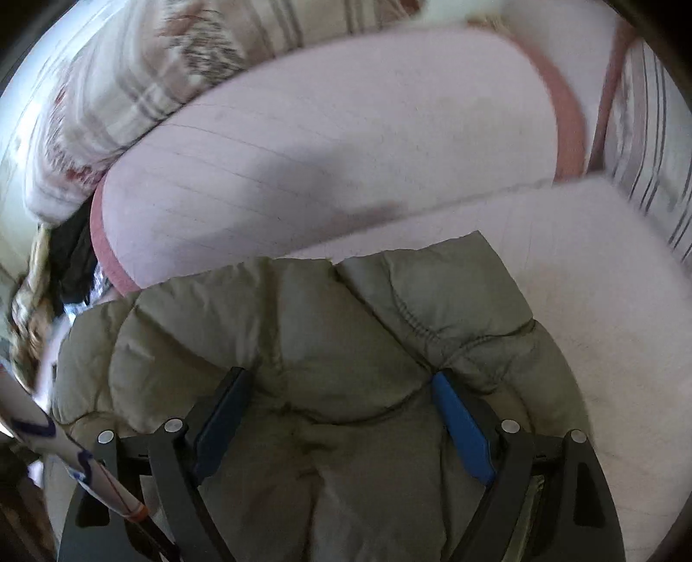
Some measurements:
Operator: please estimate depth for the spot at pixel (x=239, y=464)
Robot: Estimated at 8.6 cm.
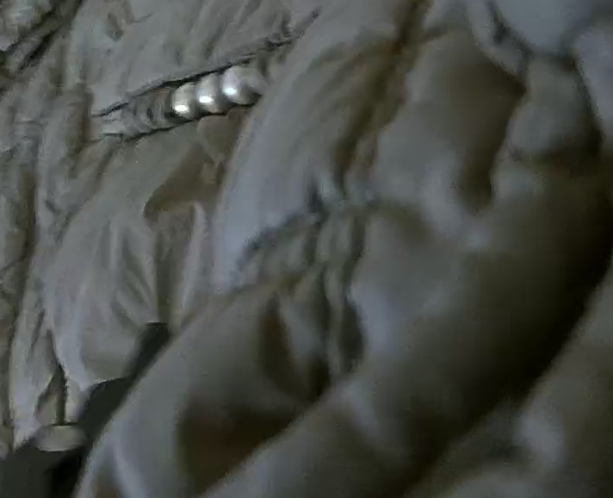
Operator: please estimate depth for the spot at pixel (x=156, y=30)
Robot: Estimated at 17.0 cm.
